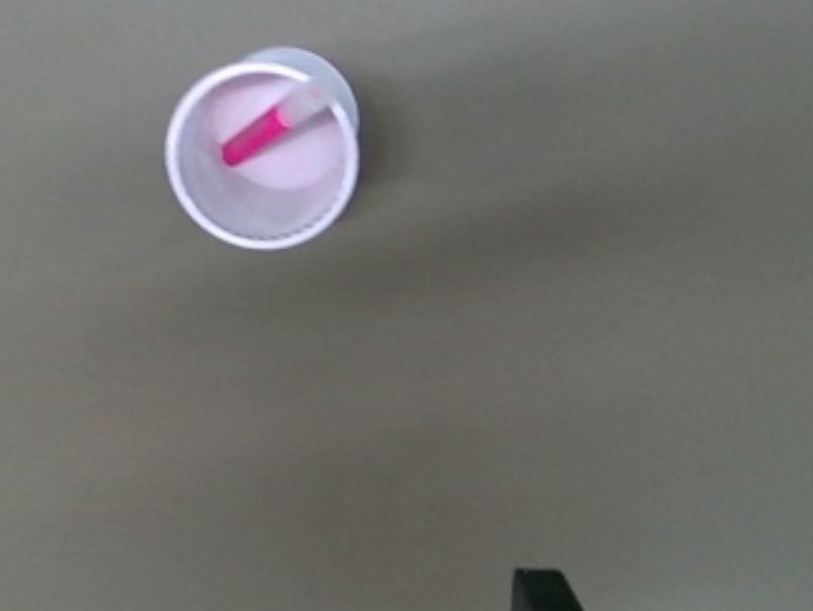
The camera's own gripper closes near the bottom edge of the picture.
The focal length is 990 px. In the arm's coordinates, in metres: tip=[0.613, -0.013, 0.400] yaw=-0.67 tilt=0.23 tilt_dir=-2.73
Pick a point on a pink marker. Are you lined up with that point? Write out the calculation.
Pink marker: at (312, 95)
Going straight down, the gripper lands at: (339, 158)
Offset right in the picture: about -0.011 m
Offset up in the picture: about 0.032 m
Picture right, in the arm's axes = (cos(yaw), sin(yaw)) = (cos(-0.67), sin(-0.67)) = (0.784, -0.621)
Picture up, in the arm's axes = (-sin(yaw), cos(yaw)) = (0.621, 0.784)
Move = offset right * picture right + offset up * picture up = -0.011 * (0.784, -0.621) + 0.032 * (0.621, 0.784) = (0.011, 0.032) m
Goal = tip + move = (0.613, -0.013) + (0.011, 0.032) = (0.624, 0.019) m
Distance to move = sqrt(0.011^2 + 0.032^2) = 0.034 m
Lined up (within 0.02 m)? 0.034 >= 0.02, so no
